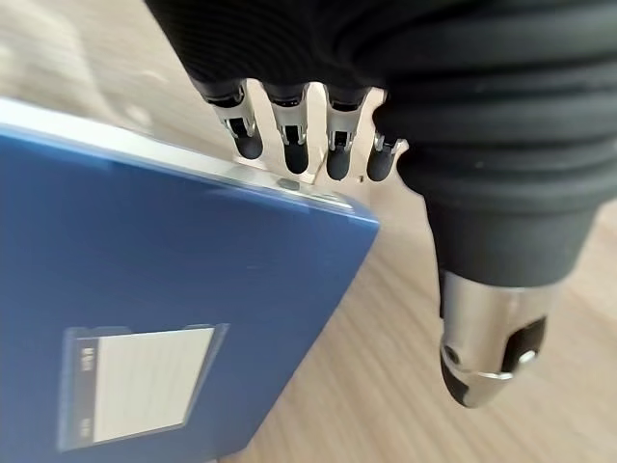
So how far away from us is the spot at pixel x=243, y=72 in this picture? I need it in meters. ~0.079m
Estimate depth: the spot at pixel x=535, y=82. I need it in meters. ~0.041m
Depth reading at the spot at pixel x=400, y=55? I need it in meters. ~0.048m
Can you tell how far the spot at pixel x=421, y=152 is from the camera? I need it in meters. ~0.058m
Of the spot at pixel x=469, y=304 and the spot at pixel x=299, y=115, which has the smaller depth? The spot at pixel x=469, y=304
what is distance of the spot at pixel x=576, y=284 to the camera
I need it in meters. ~0.137m
